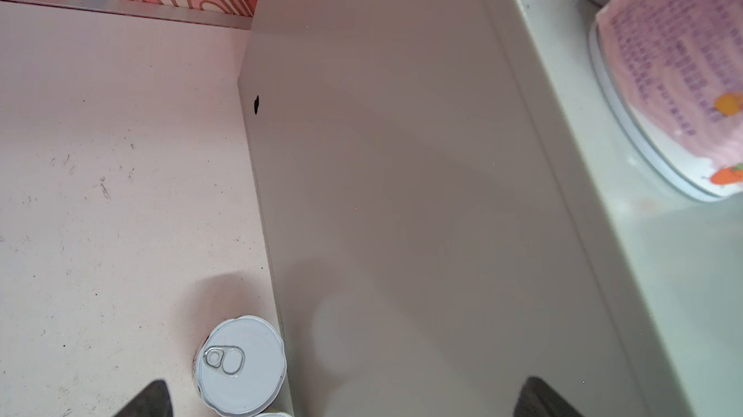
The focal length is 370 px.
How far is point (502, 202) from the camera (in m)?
0.125
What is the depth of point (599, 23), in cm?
12.3
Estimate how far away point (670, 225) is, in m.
0.110
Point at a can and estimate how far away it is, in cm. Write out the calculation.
Position in the image: (241, 362)
Opposite edges: (204, 342), (279, 392)
Size in pixels = √((279 − 204)² + (392 − 342)²) = 90 px
Actual size ≈ 7.4 cm
Depth = focal length × actual size ÷ size in pixels = 370 × 7.4 ÷ 90 = 30.4 cm
